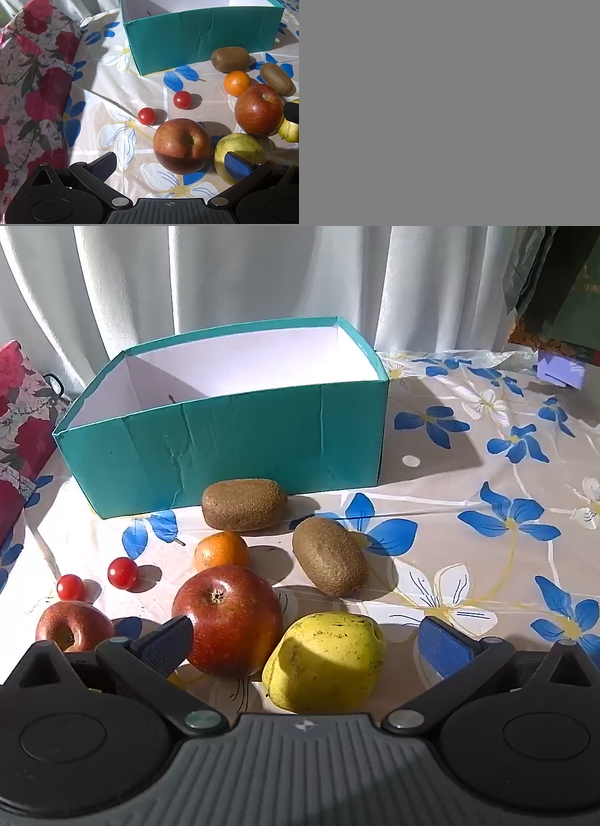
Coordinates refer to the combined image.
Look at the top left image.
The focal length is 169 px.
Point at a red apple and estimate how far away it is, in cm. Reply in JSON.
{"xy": [182, 146], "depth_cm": 16.8}
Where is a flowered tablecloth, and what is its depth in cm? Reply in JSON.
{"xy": [115, 89], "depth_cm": 28.2}
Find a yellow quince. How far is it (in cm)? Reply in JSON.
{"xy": [241, 144], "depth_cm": 16.8}
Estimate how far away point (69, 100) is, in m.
0.284
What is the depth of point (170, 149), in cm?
16.9
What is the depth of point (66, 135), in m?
0.248
